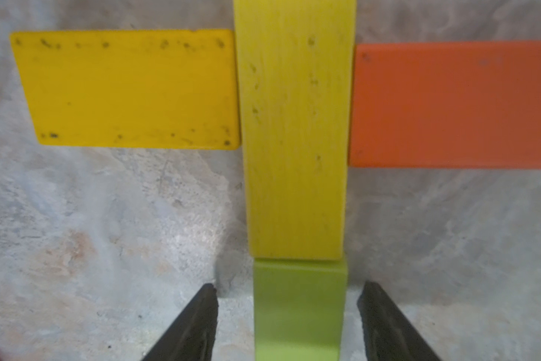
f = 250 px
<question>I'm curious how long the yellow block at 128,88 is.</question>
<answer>~2.4 inches</answer>
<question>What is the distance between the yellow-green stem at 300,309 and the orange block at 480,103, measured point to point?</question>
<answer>~2.9 inches</answer>
